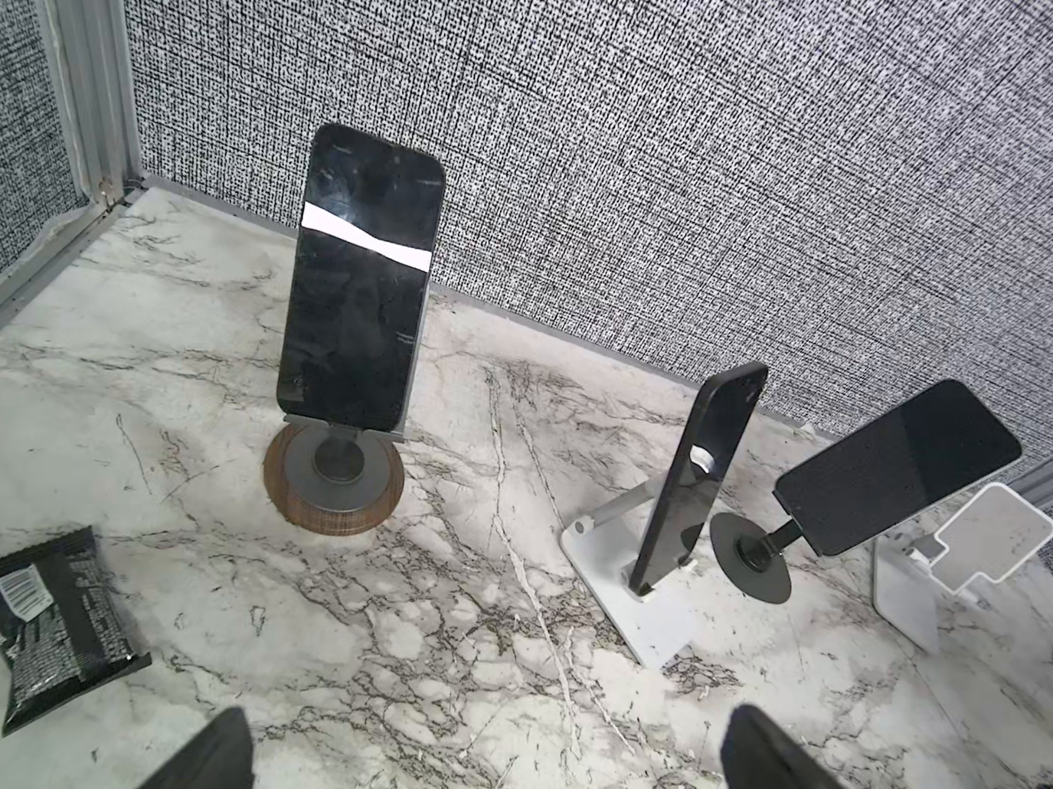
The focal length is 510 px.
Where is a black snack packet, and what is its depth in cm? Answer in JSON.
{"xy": [37, 595], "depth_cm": 23.6}
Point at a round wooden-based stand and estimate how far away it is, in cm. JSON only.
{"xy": [292, 480], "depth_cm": 33.3}
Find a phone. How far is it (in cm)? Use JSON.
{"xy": [374, 184], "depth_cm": 27.5}
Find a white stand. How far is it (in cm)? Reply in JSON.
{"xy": [997, 532], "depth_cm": 46.0}
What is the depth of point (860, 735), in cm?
39.4
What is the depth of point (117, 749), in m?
0.234
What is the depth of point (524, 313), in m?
0.598
